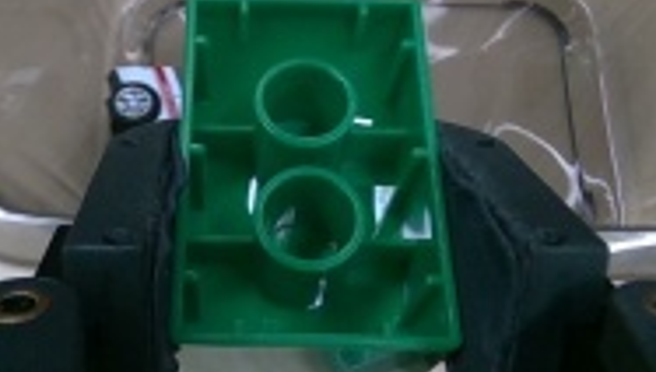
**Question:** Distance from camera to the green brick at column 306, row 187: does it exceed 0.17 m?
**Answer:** No.

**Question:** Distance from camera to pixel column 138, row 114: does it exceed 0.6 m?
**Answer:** No.

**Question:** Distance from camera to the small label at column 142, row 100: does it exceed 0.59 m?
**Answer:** No.

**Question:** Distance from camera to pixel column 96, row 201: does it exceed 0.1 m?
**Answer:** No.

